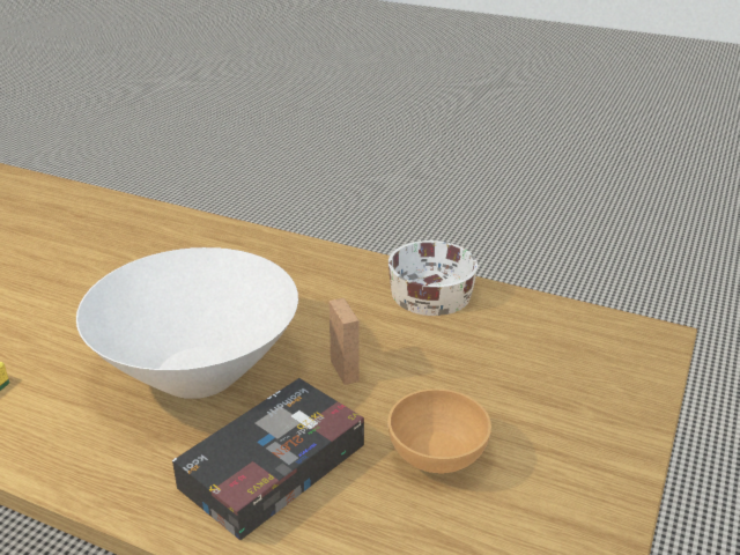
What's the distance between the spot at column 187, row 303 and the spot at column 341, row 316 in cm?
22

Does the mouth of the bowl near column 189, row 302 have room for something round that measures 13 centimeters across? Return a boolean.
True

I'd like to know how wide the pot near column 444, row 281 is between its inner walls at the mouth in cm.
11

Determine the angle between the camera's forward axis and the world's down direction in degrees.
58

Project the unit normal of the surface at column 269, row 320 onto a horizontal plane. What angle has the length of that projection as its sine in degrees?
53

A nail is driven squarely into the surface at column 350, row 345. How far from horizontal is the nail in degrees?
0

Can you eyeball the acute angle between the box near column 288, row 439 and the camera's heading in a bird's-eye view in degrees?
42

